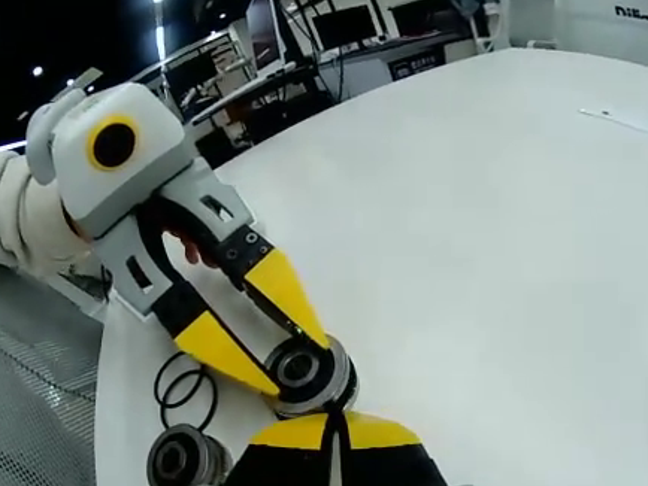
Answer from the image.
The z-distance from the camera to the surface at column 451, row 365 is 11.8 cm.
The distance from the camera to the surface at column 159, row 30 comes out to 353.8 cm.
The surface at column 341, row 222 has a depth from the camera of 23.9 cm.
The surface at column 411, row 148 lies at a distance from the surface at column 475, row 352 of about 23.9 cm.
By my estimate, the surface at column 417, row 270 is 17.1 cm from the camera.
Of the pair the surface at column 411, row 148 and the surface at column 475, row 352, the one farther out is the surface at column 411, row 148.
From the viewpoint of this photo, the surface at column 306, row 264 is 21.4 cm away.
